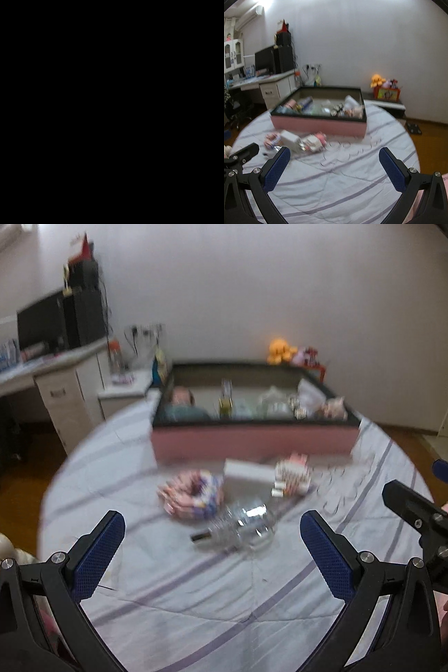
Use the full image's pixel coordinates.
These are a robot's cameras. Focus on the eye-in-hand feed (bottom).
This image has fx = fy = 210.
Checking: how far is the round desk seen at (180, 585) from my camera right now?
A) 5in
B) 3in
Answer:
A
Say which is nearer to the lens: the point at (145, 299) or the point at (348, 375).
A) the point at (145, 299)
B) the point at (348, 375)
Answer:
A
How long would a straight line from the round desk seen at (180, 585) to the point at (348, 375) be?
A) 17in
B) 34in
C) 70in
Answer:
C
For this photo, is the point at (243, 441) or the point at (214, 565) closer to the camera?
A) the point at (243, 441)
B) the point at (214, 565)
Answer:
B
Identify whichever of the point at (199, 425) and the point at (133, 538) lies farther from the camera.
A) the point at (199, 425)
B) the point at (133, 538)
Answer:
A
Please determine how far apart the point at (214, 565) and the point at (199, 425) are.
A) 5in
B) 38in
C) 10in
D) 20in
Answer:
A
